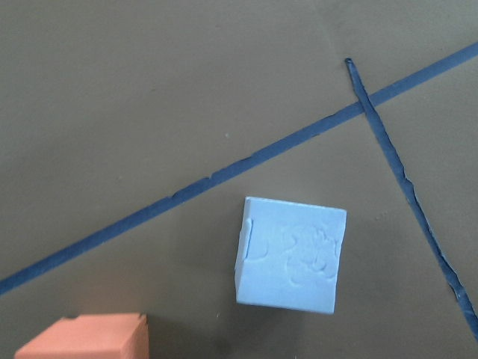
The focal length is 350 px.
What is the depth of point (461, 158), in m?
0.27
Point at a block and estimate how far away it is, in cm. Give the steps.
Pixel: (289, 241)
Edge pixels: (282, 306), (296, 203)
Size in pixels = √((296 − 282)² + (306 − 203)²) = 104 px
Actual size ≈ 6.1 cm
Distance = focal length × actual size / size in pixels = 350 × 6.1 / 104 = 20.5 cm
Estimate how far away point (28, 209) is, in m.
0.26
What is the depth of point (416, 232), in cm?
26.8
